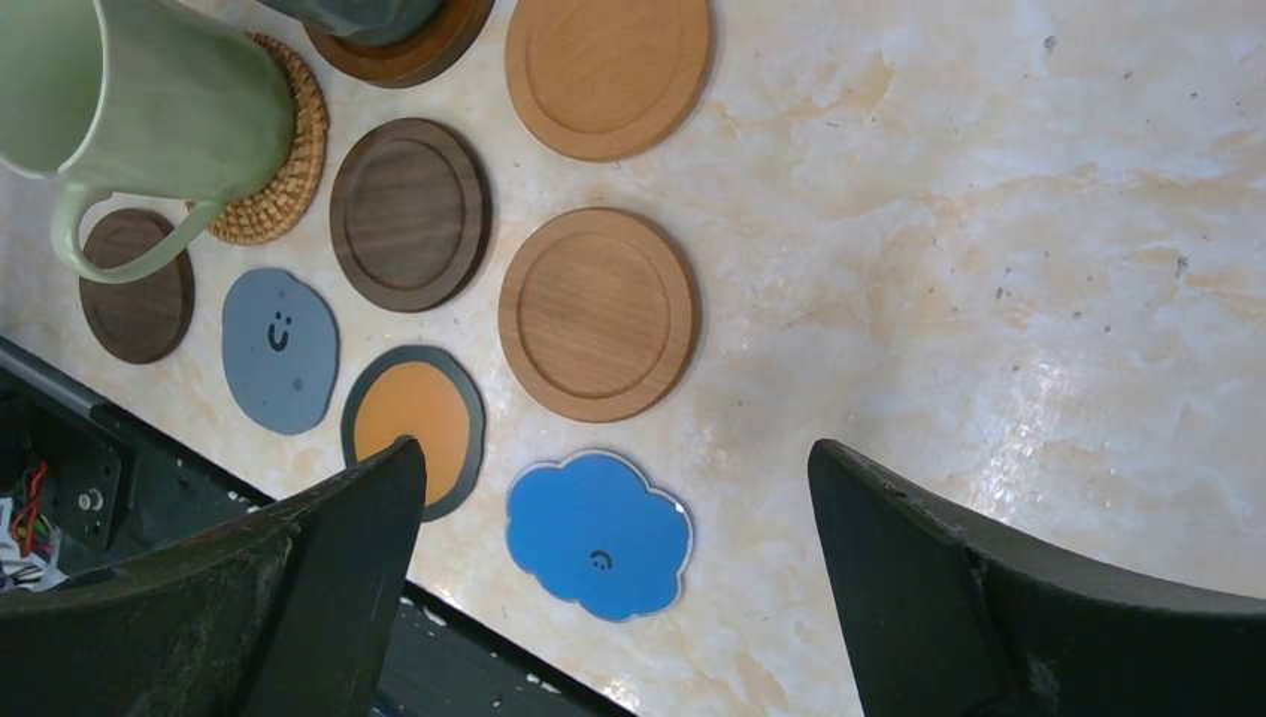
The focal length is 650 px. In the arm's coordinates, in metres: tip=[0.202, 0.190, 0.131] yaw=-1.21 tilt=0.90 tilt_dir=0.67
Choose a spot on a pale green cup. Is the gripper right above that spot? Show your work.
Pale green cup: at (147, 108)
Where the gripper would land: (725, 406)
Error right in the picture ≈ -0.213 m
Error up in the picture ≈ 0.117 m
Picture right, in the arm's axes = (cos(yaw), sin(yaw)) = (cos(-1.21), sin(-1.21)) = (0.353, -0.936)
Picture up, in the arm's axes = (-sin(yaw), cos(yaw)) = (0.936, 0.353)
Move = error right · picture right + error up · picture up = -0.213 · (0.353, -0.936) + 0.117 · (0.936, 0.353) = (0.034, 0.241) m
New position = tip + move = (0.202, 0.190) + (0.034, 0.241) = (0.236, 0.431) m
Distance to move = √(0.034² + 0.241²) = 0.243 m
Lined up (within 0.02 m)? 0.243 ≥ 0.02, so no
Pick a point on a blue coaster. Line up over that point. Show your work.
Blue coaster: at (599, 538)
Where the gripper would land: (725, 406)
Error right in the picture ≈ -0.056 m
Error up in the picture ≈ -0.060 m
Picture right, in the arm's axes = (cos(yaw), sin(yaw)) = (cos(-1.21), sin(-1.21)) = (0.353, -0.936)
Picture up, in the arm's axes = (-sin(yaw), cos(yaw)) = (0.936, 0.353)
Move = error right · picture right + error up · picture up = -0.056 · (0.353, -0.936) + (-0.060) · (0.936, 0.353) = (-0.076, 0.031) m
New position = tip + move = (0.202, 0.190) + (-0.076, 0.031) = (0.126, 0.221) m
Distance to move = √((-0.076)² + 0.031²) = 0.082 m
Lined up to begin with (within 0.02 m)? 0.082 ≥ 0.02, so no
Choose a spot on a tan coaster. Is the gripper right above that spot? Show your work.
Tan coaster: at (262, 215)
Where the gripper would land: (725, 406)
Error right in the picture ≈ -0.242 m
Error up in the picture ≈ 0.090 m
Picture right, in the arm's axes = (cos(yaw), sin(yaw)) = (cos(-1.21), sin(-1.21)) = (0.353, -0.936)
Picture up, in the arm's axes = (-sin(yaw), cos(yaw)) = (0.936, 0.353)
Move = error right · picture right + error up · picture up = -0.242 · (0.353, -0.936) + 0.090 · (0.936, 0.353) = (-0.001, 0.258) m
New position = tip + move = (0.202, 0.190) + (-0.001, 0.258) = (0.201, 0.448) m
Distance to move = √((-0.001)² + 0.258²) = 0.258 m
Lined up (within 0.02 m)? 0.258 ≥ 0.02, so no
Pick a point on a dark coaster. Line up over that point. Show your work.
Dark coaster: at (411, 208)
Where the gripper would land: (725, 406)
Error right in the picture ≈ -0.147 m
Error up in the picture ≈ 0.087 m
Picture right, in the arm's axes = (cos(yaw), sin(yaw)) = (cos(-1.21), sin(-1.21)) = (0.353, -0.936)
Picture up, in the arm's axes = (-sin(yaw), cos(yaw)) = (0.936, 0.353)
Move = error right · picture right + error up · picture up = -0.147 · (0.353, -0.936) + 0.087 · (0.936, 0.353) = (0.030, 0.168) m
New position = tip + move = (0.202, 0.190) + (0.030, 0.168) = (0.232, 0.358) m
Distance to move = √(0.030² + 0.168²) = 0.171 m
Lined up to begin with (within 0.02 m)? 0.171 ≥ 0.02, so no
